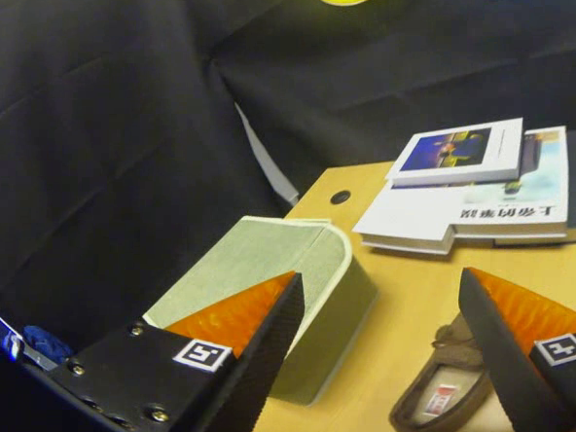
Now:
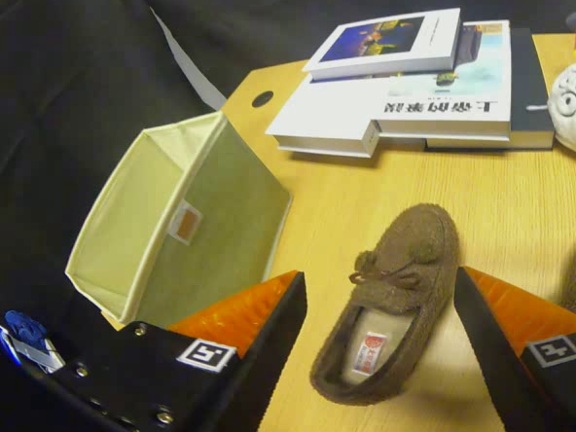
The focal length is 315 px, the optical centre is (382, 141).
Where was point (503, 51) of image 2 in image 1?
[560, 158]
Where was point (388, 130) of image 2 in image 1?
[463, 232]
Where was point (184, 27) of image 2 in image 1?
[264, 120]
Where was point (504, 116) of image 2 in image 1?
[562, 217]
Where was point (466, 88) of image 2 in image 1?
[530, 195]
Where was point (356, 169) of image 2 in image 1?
[433, 263]
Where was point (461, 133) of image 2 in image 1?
[525, 233]
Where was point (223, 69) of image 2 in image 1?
[300, 167]
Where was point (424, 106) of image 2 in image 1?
[495, 212]
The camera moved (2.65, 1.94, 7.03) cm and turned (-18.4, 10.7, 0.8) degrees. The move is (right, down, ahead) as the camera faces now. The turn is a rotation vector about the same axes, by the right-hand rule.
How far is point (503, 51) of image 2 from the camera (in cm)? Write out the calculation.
In image 1: (560, 158)
Lens distortion: too large to triangulate
Depth by eye: about 39.3 cm
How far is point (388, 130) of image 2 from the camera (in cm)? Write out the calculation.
In image 1: (463, 232)
Lens distortion: too large to triangulate
Depth by eye: about 38.4 cm
